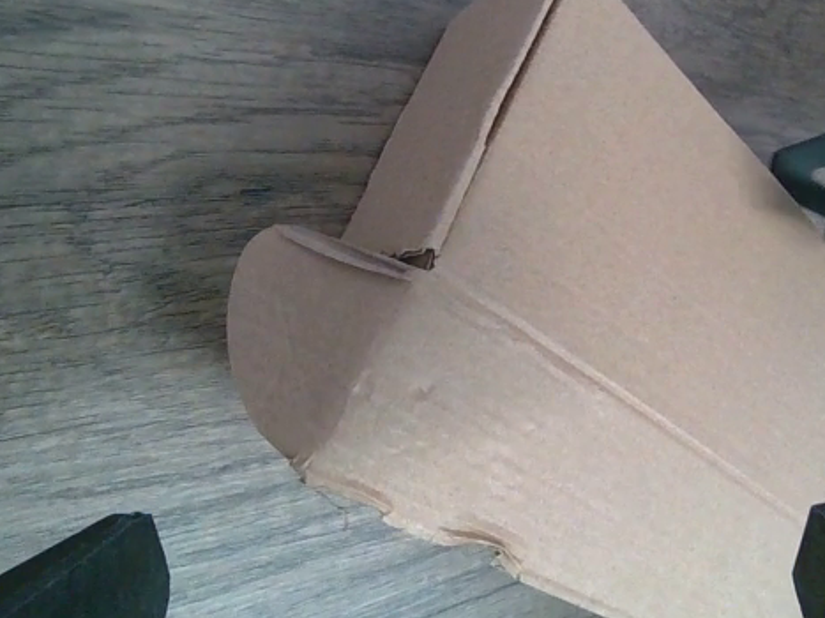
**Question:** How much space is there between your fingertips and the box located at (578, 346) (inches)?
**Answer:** 3.0 inches

